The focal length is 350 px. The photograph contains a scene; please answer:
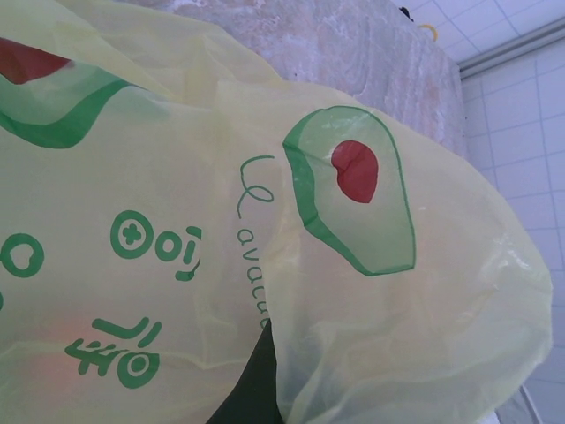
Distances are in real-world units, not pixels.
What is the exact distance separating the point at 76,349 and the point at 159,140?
0.442 feet

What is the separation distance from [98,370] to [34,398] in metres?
0.031

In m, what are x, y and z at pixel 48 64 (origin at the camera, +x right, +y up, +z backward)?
(-0.132, 0.085, -0.193)

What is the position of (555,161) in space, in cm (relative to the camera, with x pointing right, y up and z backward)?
(50.9, 9.7, -63.5)

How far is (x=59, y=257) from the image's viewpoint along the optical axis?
19.0 centimetres

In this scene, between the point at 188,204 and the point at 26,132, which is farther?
the point at 188,204

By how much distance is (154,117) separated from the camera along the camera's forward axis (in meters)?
0.226

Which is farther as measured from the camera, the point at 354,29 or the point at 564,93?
the point at 564,93

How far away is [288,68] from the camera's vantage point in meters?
0.358

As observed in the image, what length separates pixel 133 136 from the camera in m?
0.219

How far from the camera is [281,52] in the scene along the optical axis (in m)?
0.354

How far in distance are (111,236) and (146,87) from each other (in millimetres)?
115

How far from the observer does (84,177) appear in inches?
7.91

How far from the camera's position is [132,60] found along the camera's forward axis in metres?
0.248

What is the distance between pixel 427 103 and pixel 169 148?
50.1 centimetres

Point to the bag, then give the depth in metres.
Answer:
[177, 177], 0.233 metres

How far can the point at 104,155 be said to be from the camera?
20.8 centimetres

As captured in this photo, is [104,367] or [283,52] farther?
[283,52]
